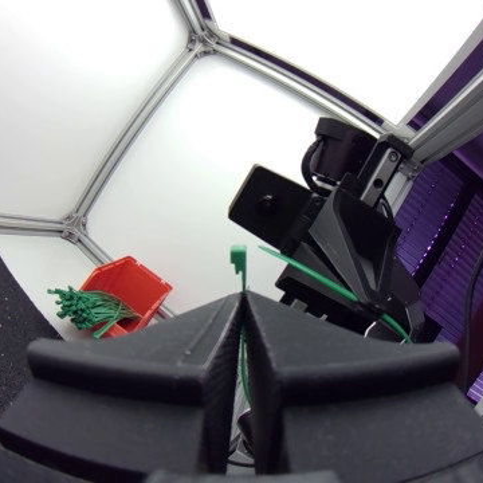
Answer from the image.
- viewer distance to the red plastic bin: 28.3 in.
